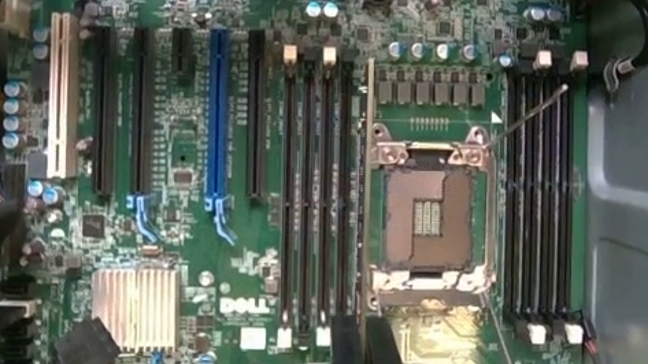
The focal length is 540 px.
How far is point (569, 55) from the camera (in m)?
0.303
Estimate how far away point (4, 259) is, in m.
0.272
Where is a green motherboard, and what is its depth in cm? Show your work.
Pixel: (274, 138)
Edge pixels: (27, 205), (582, 181)
Span in the image = sqrt((582 - 27)^2 + (205 - 181)^2) = 556 px
Real span ≈ 30.3 cm
Depth = focal length * real span / span in the image = 540 * 30.3 / 556 = 29.4 cm
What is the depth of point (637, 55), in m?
0.267
